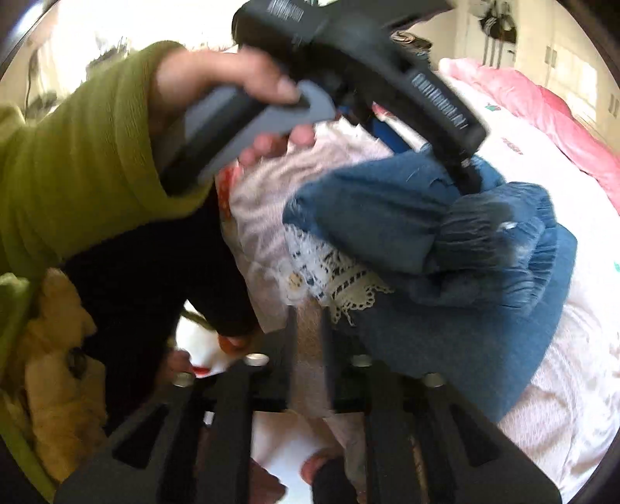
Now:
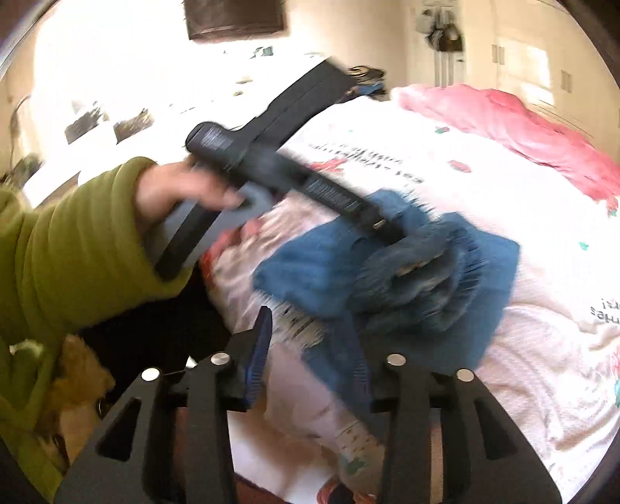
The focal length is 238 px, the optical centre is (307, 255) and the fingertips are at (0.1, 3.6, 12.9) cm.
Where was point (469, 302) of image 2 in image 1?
[545, 287]
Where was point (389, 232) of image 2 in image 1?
[473, 178]
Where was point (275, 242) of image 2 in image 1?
[315, 173]
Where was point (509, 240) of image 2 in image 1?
[569, 233]
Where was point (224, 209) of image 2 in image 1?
[274, 103]
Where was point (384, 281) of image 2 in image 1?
[492, 229]
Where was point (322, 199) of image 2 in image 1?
[427, 101]
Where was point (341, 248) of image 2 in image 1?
[415, 184]
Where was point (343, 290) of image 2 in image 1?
[422, 237]
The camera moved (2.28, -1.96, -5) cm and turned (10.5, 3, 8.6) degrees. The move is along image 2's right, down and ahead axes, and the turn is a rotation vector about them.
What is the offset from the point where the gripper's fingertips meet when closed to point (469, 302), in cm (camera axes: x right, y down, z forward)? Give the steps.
Same point in image 1: (545, 287)
Lens distortion: too large to triangulate
Estimated depth: about 14.0 cm
Right of the camera: about 11.7 cm
Down from the camera: about 3.4 cm
From the fingertips = (right, down, depth) - fingertips = (11.7, 3.4, 14.0) - (0.1, 3.6, 12.9) = (11.6, -0.2, 1.1) cm
Would the fingertips close on that exact spot? no
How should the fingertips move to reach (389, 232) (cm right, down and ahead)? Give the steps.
Same point in image 1: (473, 178)
Lens distortion: too large to triangulate
Estimated depth: about 15.5 cm
Right of the camera: about 5.6 cm
Down from the camera: about -1.6 cm
From the fingertips = (right, down, depth) - fingertips = (5.6, -1.6, 15.5) - (0.1, 3.6, 12.9) = (5.5, -5.2, 2.6) cm
Would the fingertips close on that exact spot? no
